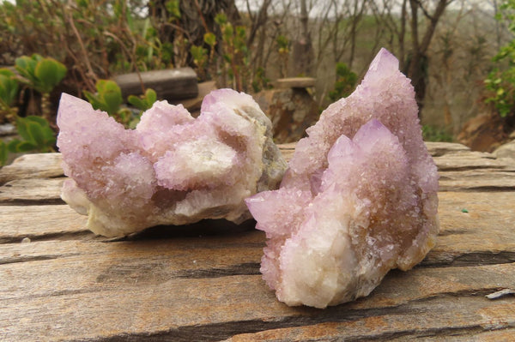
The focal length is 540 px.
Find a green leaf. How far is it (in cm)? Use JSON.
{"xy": [49, 74], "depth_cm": 86.1}
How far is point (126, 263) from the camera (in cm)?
49.0
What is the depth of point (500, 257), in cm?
49.7
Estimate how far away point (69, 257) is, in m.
0.503
